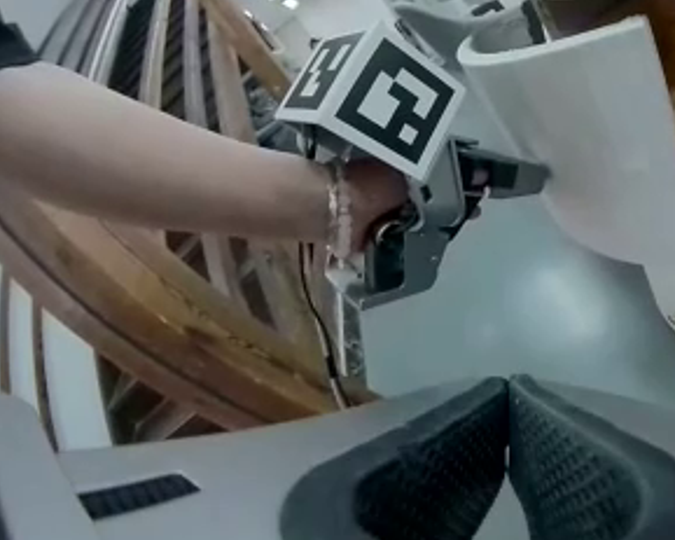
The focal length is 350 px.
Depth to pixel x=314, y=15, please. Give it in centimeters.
383.4
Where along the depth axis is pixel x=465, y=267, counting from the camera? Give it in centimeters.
121.9
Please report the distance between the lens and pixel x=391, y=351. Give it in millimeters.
1277
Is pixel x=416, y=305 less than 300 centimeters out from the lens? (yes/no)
yes
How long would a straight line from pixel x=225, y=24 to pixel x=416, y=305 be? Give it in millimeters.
2154
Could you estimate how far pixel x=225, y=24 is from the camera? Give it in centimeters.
213.6
